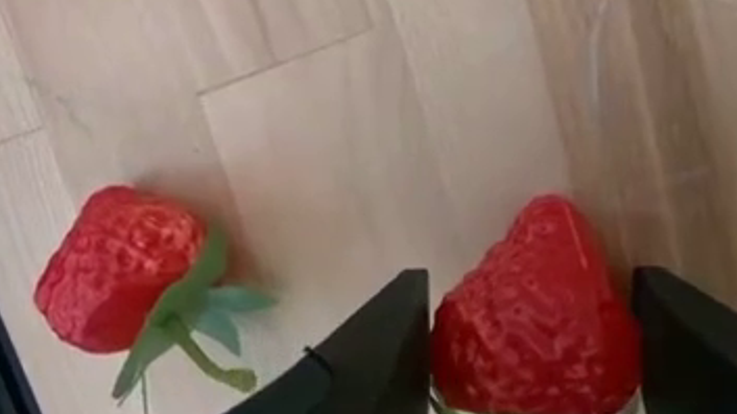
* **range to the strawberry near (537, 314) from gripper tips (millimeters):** 21
